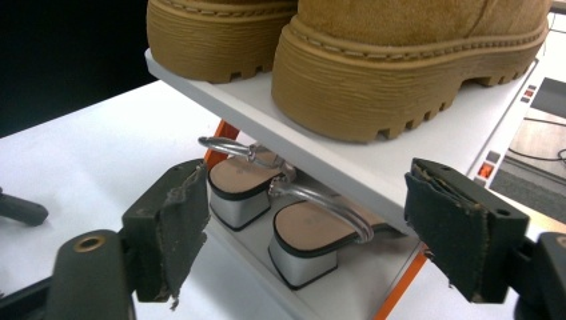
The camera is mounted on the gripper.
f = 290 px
Depth to point x=122, y=40, please. Roughly is fine.
Answer:
0.95 m.
How much larger is the depth of point x=199, y=267 than that of point x=379, y=84? Roughly is fine.
Answer:
0.14 m.
Compute the norm of the vector from point x=477, y=178 to point x=226, y=176. Roughly is fine.
Answer:
0.21 m.
Is the camera closer to point x=477, y=178 than to point x=226, y=176? (Y/N)
Answer:
Y.
Find the distance between point x=367, y=190 and the camera. Roughly is fine.
Answer:
0.12 m.
